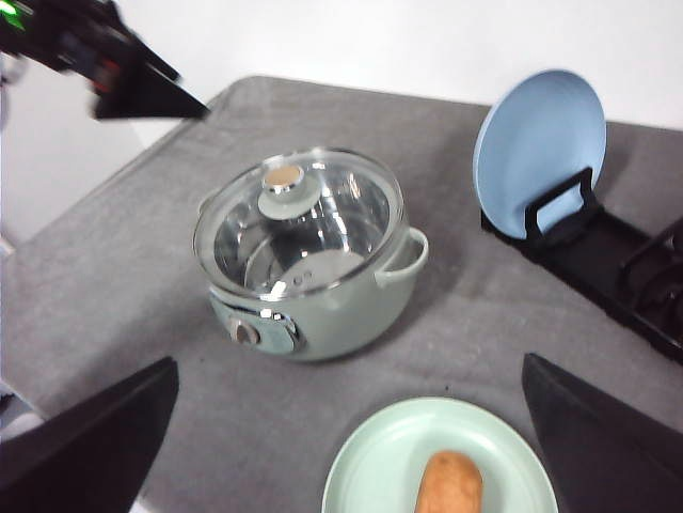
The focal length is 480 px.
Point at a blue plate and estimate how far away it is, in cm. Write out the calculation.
Position in the image: (544, 133)
Edge pixels: (477, 195), (599, 101)
Size in the image = √((599 − 477)² + (195 − 101)²) = 154 px
Actual size ≈ 19.1 cm
Distance from the camera = focal length × actual size ÷ size in the image = 480 × 19.1 ÷ 154 = 59.5 cm
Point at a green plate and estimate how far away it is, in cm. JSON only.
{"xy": [378, 467], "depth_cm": 46.4}
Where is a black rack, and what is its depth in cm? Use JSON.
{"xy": [626, 269], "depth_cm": 49.2}
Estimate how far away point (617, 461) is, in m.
0.08
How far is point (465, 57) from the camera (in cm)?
82.3
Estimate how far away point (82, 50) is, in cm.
35.4
